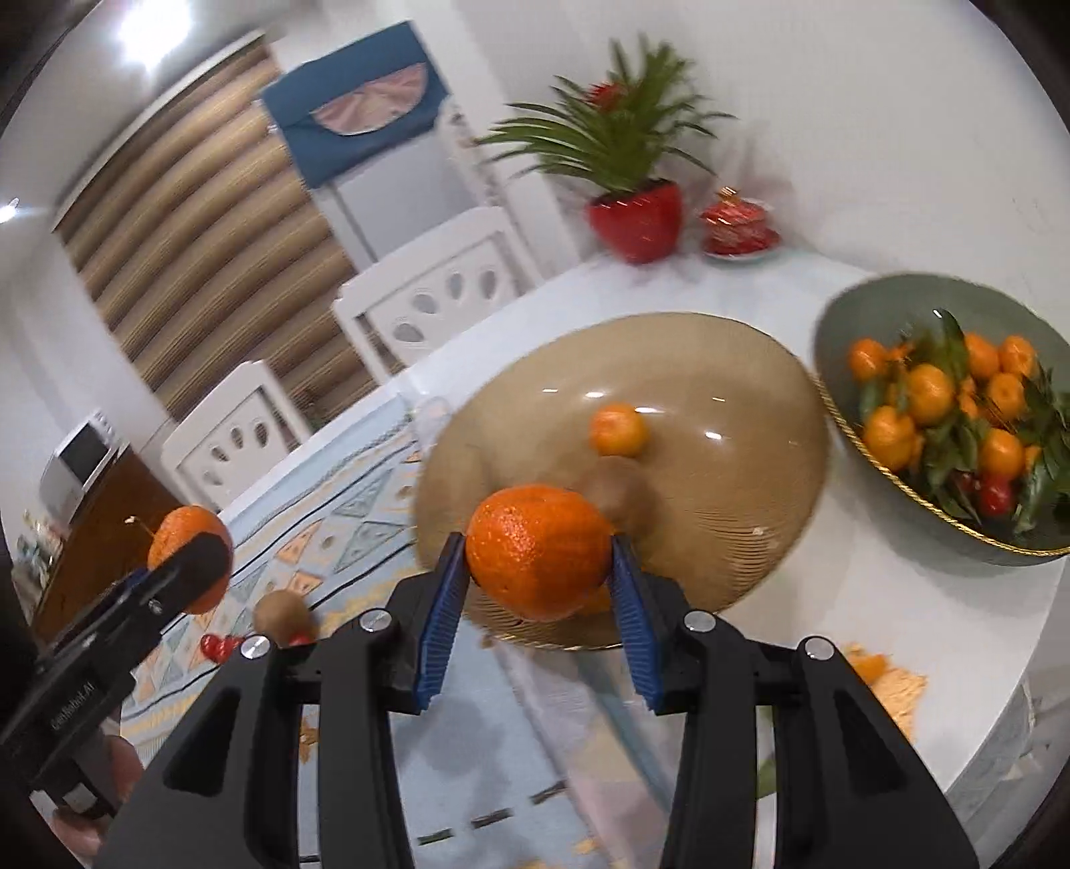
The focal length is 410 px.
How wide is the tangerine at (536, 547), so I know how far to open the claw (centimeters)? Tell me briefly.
Probably around 4.1 cm.
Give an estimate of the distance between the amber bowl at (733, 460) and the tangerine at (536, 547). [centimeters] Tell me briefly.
Around 20.9 cm, point to point.
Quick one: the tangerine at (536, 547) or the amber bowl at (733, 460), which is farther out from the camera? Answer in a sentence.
The amber bowl lies farther out.
